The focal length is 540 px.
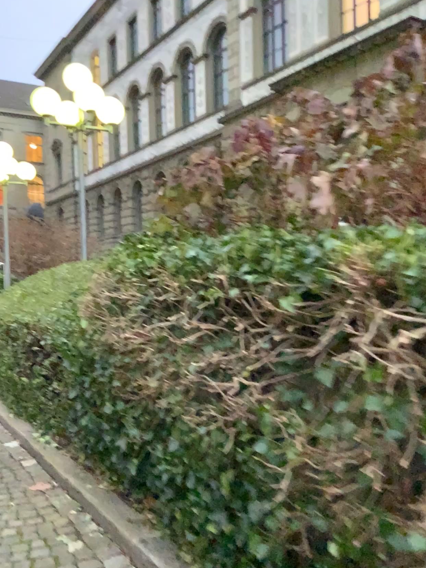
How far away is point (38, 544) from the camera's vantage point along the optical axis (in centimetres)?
283

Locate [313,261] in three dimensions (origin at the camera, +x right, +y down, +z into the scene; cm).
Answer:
(36, -8, 198)

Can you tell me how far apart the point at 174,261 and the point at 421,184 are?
48.9 inches

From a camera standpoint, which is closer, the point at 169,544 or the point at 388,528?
the point at 388,528

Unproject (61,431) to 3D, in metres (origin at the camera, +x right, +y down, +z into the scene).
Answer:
(-1.19, 1.16, 4.24)

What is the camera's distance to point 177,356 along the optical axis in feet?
8.92

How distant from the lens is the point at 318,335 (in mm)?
1902

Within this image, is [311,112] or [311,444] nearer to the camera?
[311,444]

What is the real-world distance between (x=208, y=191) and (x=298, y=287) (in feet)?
5.41

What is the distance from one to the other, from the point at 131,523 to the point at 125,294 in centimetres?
128

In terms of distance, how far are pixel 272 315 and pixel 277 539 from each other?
0.87m

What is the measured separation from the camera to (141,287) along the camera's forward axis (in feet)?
10.3

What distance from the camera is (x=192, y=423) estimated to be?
2.48 meters

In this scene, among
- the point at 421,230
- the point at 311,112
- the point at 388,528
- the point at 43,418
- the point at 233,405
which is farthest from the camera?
the point at 43,418

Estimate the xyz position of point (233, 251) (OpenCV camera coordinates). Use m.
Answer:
(0.10, -0.15, 2.51)

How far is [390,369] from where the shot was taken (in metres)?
1.73

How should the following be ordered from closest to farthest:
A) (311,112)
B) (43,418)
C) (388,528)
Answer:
(388,528) → (311,112) → (43,418)

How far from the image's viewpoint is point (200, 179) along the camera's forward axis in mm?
3203

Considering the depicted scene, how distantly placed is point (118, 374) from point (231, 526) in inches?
46.8

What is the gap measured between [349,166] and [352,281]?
1191 millimetres

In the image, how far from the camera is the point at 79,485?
11.5 feet

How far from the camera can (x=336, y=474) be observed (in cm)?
177
